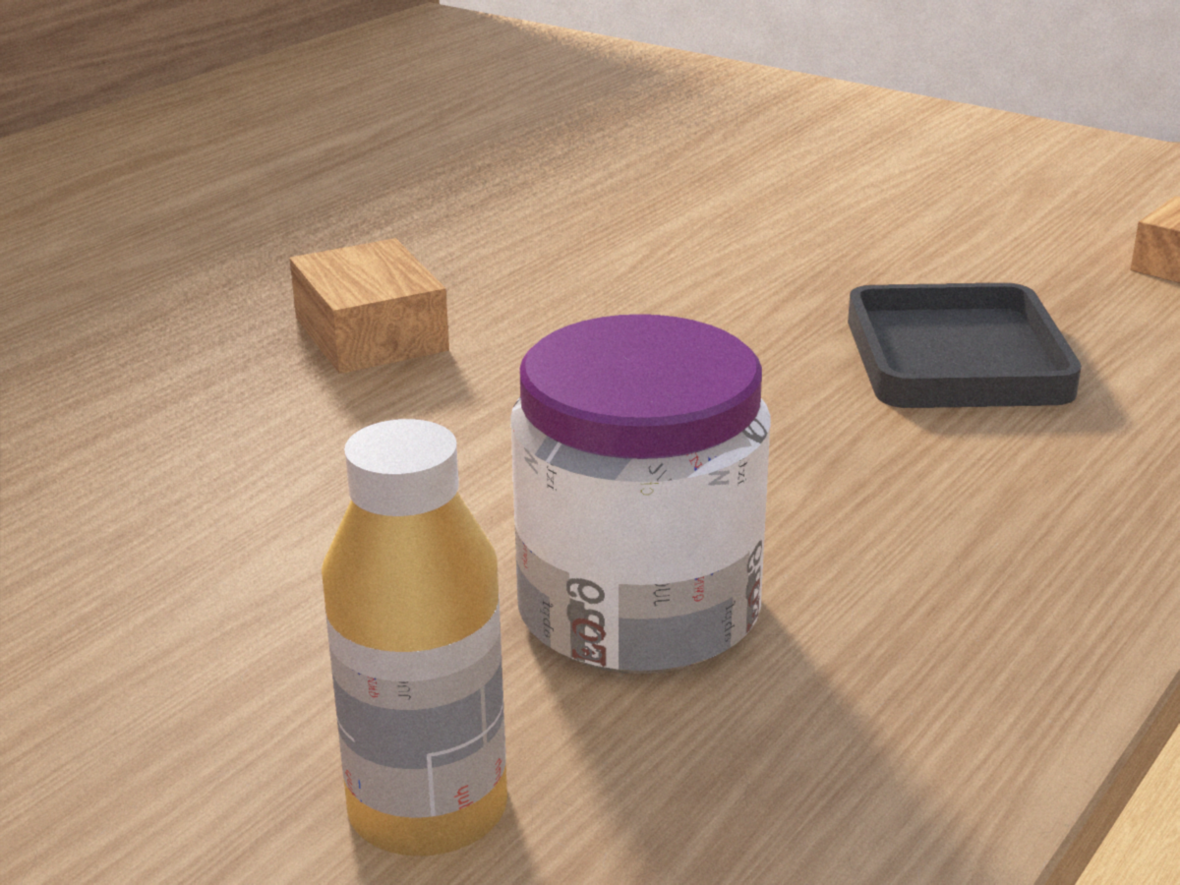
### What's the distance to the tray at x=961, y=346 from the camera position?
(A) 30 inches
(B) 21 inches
(A)

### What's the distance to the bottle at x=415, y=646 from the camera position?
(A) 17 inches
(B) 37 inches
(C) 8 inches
(A)

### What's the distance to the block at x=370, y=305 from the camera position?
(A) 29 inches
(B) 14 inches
(A)

